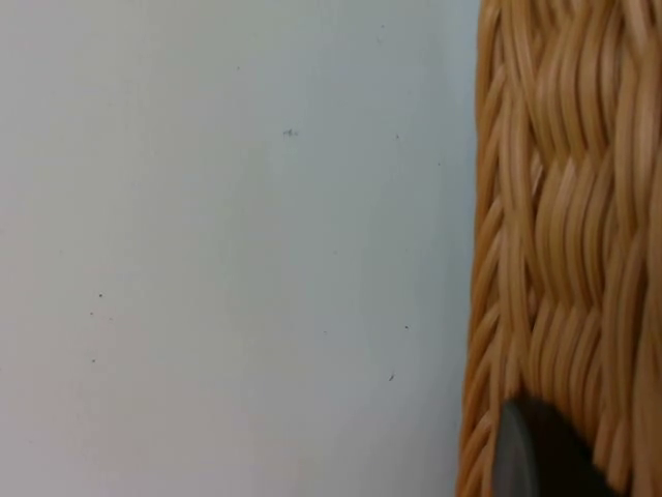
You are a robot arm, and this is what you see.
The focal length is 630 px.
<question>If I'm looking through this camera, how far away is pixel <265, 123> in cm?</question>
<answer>Close to 25.0 cm.</answer>
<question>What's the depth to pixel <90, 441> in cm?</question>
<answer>It's 21.2 cm away.</answer>
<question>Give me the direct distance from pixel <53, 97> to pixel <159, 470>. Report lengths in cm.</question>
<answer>13.1 cm or so.</answer>
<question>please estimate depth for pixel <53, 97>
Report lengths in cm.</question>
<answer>Depth: 20.8 cm.</answer>
